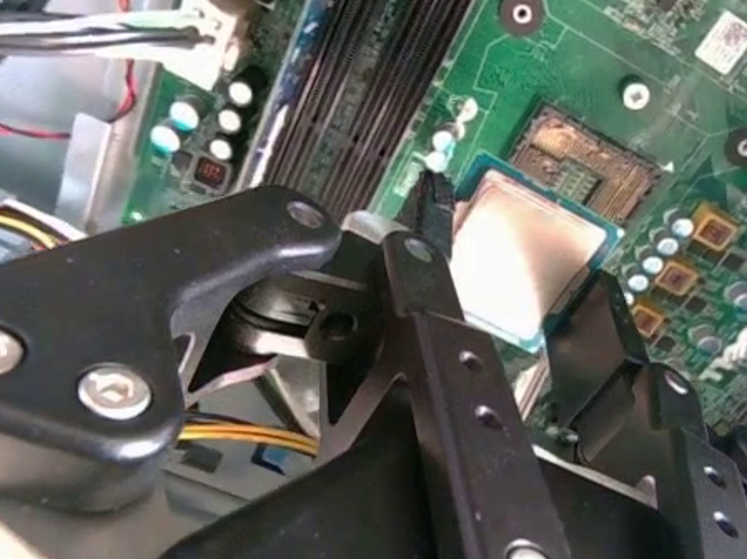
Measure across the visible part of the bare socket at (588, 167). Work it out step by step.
Real size ≈ 4.2 cm
Edge pixels: (523, 130), (643, 199)
Size in pixels = √((643 - 523)² + (199 - 130)²) = 138 px
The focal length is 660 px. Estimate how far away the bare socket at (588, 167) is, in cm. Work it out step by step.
Distance from the camera = focal length × real size / size in pixels = 660 × 4.2 / 138 = 20.1 cm
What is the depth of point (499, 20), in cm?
17.2
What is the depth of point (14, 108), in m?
0.201
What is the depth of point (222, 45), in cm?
15.7
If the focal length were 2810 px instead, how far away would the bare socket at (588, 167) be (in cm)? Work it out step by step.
Distance from the camera = focal length × real size / size in pixels = 2810 × 4.2 / 138 = 85.5 cm
